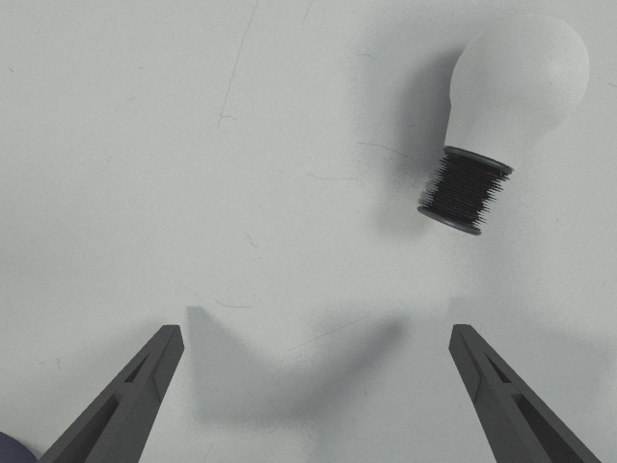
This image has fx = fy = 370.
In this image, the depth of the spot at x=131, y=181 is roughly 9.7 cm.
Measured in 3D, the distance from the spot at x=60, y=194 to the bulb at pixel x=504, y=110 is 10.9 cm.
The spot at x=264, y=1 lies at a distance from the spot at x=131, y=181 of about 5.6 cm.
Looking through the camera, the bulb at pixel x=504, y=110 is about 7.6 cm away.
From the lens, the spot at x=162, y=23 is about 8.8 cm away.
The photo places the spot at x=264, y=1 at a depth of 8.8 cm.
The spot at x=236, y=151 sits 9.7 cm from the camera.
